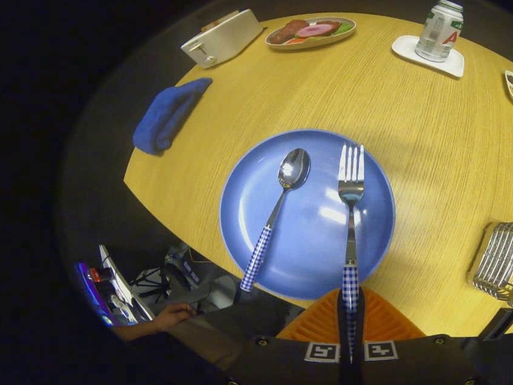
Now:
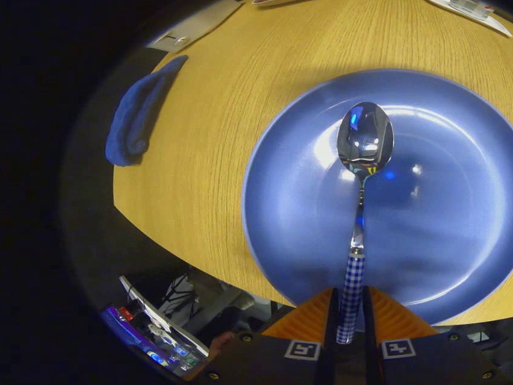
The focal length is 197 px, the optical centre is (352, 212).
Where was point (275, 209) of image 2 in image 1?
[236, 205]
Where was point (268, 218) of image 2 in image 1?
[231, 209]
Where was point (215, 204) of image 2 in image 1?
[205, 199]
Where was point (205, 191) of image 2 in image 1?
[201, 190]
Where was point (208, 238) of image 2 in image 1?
[194, 220]
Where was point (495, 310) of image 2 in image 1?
hidden
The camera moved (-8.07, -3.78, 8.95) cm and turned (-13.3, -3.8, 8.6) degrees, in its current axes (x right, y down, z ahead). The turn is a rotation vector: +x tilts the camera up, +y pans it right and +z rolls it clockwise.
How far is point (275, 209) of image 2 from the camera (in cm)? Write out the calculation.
In image 1: (236, 205)
Lens distortion: too large to triangulate
Depth by eye ≈ 13.3 cm
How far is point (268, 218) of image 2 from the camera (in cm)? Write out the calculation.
In image 1: (231, 209)
Lens distortion: too large to triangulate
Depth by eye ≈ 13.0 cm
